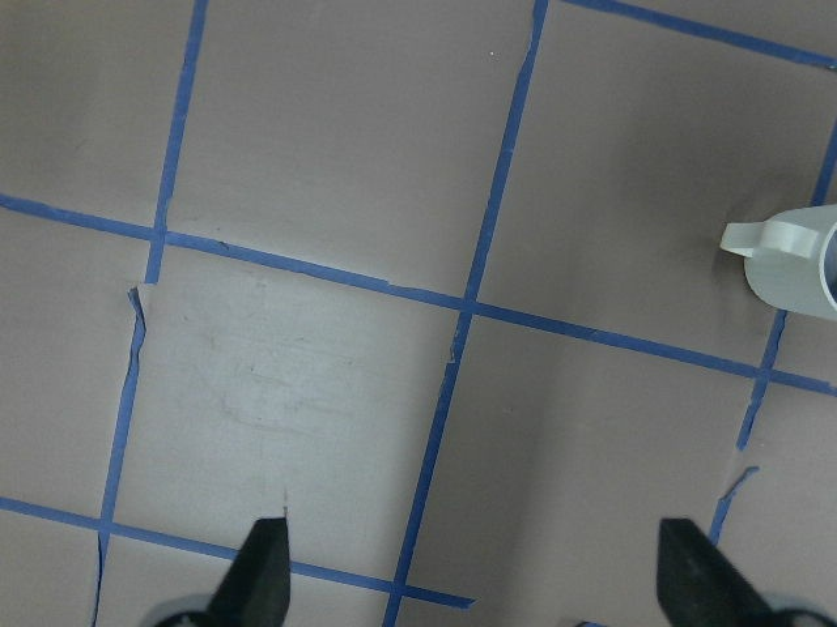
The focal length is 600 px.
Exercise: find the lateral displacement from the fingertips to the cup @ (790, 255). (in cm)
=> 23 to the right
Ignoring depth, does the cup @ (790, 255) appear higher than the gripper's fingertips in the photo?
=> yes
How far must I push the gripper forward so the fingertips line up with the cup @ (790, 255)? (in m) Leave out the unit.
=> 0.24
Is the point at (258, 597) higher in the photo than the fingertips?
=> no
